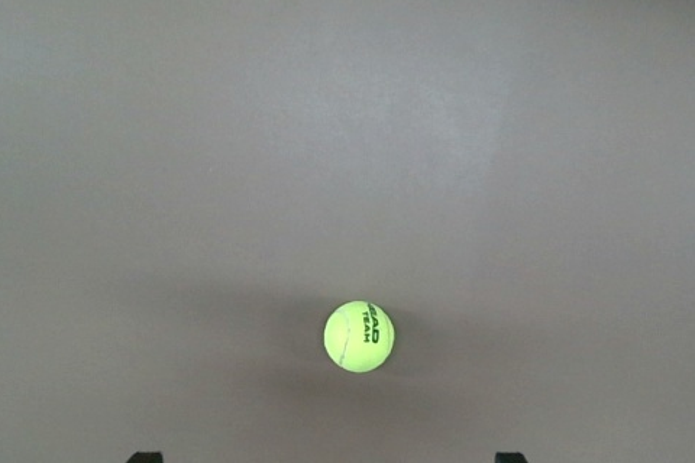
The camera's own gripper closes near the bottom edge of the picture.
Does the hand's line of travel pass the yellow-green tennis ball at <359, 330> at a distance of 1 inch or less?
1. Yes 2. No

2

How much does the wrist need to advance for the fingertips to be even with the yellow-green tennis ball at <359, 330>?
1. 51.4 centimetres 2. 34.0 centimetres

2

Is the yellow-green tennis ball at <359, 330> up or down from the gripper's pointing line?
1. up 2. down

2

